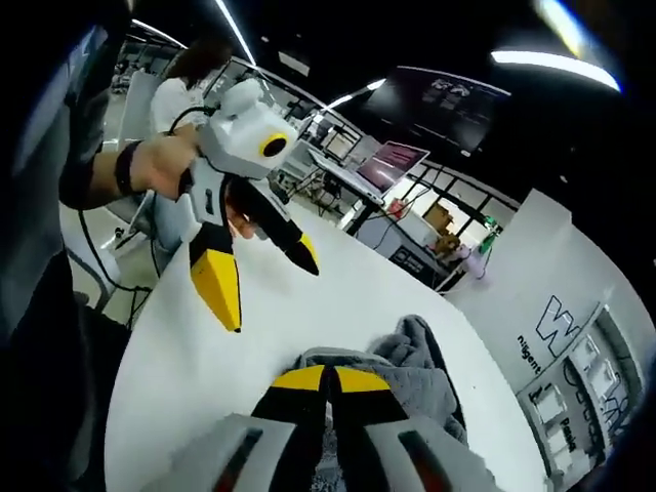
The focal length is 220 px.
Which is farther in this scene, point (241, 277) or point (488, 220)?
point (488, 220)

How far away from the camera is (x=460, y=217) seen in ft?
11.17

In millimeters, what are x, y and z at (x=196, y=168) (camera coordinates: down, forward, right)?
(-69, 126, -98)

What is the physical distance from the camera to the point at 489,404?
0.37 meters

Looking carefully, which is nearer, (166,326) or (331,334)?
(166,326)

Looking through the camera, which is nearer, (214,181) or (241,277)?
(214,181)

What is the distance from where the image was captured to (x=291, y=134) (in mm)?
157

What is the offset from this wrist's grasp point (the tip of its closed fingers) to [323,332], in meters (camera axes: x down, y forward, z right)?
(0.024, 0.109, -0.019)

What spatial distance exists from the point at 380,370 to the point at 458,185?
15.211ft

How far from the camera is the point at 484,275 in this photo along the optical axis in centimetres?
199.6

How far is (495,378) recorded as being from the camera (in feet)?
1.92

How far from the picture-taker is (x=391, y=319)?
378mm

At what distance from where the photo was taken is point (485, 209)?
9.856ft

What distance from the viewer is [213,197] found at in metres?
0.13

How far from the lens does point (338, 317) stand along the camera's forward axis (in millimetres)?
280

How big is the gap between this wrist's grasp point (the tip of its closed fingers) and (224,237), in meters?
0.11

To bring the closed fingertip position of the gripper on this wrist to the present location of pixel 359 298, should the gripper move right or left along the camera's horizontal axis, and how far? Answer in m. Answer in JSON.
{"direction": "right", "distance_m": 0.038}

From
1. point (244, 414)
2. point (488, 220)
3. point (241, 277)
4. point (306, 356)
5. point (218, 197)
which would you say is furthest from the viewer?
point (488, 220)

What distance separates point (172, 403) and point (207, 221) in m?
0.12

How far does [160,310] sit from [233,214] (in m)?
0.12

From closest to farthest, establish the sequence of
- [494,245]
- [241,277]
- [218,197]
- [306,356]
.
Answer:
[218,197]
[306,356]
[241,277]
[494,245]

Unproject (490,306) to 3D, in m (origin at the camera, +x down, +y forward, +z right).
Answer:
(0.531, 2.039, 1.930)

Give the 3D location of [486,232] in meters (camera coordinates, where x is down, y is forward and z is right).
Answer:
(-0.511, 2.884, 2.597)

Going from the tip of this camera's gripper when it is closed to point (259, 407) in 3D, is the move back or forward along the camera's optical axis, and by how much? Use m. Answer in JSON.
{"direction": "back", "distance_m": 0.062}

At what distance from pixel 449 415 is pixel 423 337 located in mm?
143

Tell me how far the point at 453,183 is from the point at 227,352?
479.3cm

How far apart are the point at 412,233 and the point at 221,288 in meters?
2.25
